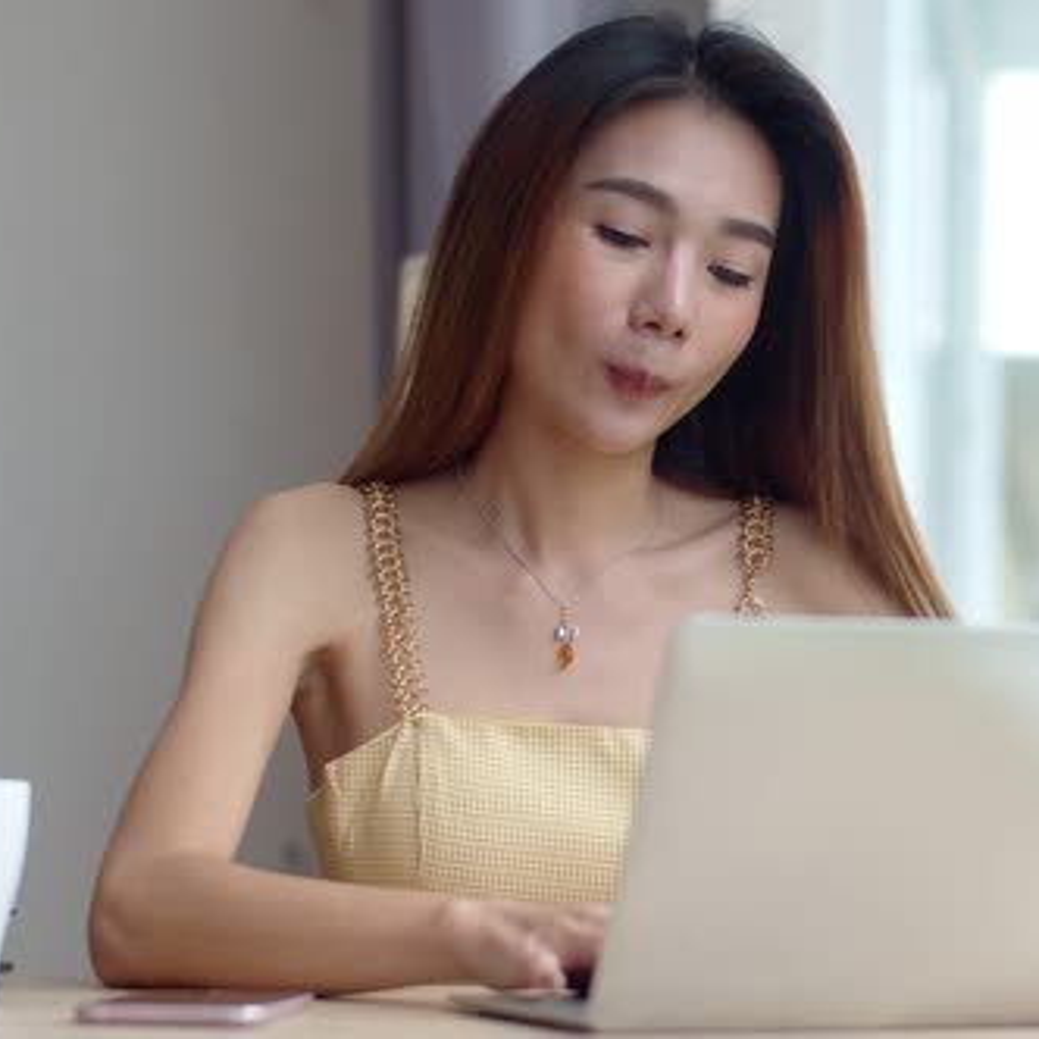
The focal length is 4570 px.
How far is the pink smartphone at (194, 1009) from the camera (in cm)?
235.4
